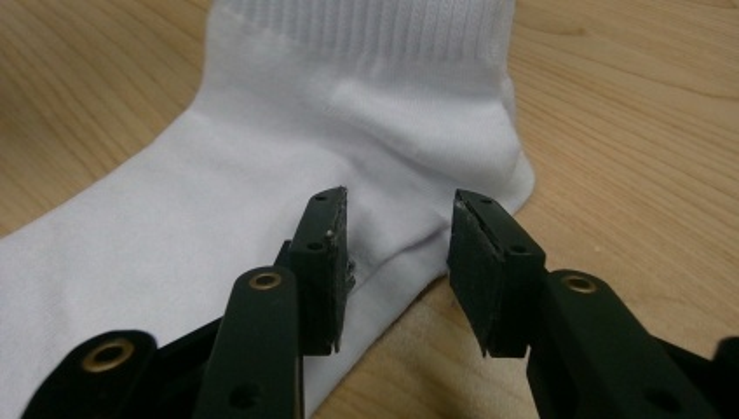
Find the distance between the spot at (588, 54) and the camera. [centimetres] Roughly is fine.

16cm.

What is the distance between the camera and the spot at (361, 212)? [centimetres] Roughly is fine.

10cm.

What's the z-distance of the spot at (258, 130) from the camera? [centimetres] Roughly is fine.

12cm.

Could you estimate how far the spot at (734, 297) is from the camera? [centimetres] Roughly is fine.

10cm.

